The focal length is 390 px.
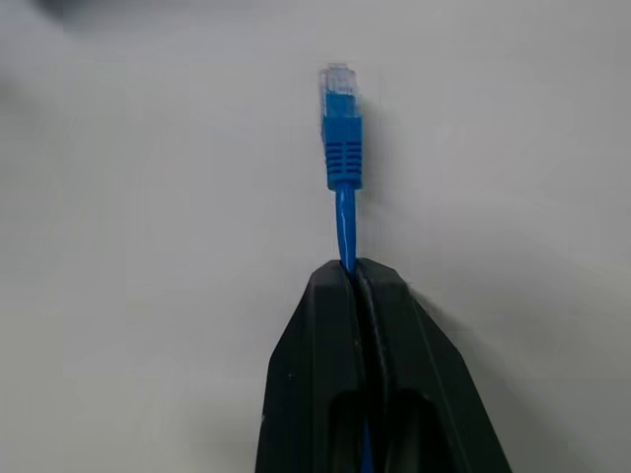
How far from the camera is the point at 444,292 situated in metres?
0.097

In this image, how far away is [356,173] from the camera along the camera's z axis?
97mm

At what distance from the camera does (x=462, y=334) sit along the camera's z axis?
9.4 centimetres

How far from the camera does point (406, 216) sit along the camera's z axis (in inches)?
4.13

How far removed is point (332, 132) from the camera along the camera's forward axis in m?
0.098

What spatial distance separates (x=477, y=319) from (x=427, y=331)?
3.2 centimetres

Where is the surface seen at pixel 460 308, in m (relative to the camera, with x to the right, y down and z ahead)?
(0.037, 0.018, 0.096)

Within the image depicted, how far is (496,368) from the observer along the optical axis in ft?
0.298

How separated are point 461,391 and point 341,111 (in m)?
0.070

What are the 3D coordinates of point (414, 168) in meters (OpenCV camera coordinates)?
(0.029, -0.019, 0.108)

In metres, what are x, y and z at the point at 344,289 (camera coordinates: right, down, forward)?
(0.007, 0.010, 0.076)

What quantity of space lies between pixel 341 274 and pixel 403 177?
0.128 ft

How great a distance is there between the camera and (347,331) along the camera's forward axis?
66mm

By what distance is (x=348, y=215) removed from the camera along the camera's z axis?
0.312ft

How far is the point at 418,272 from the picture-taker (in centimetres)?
10.0
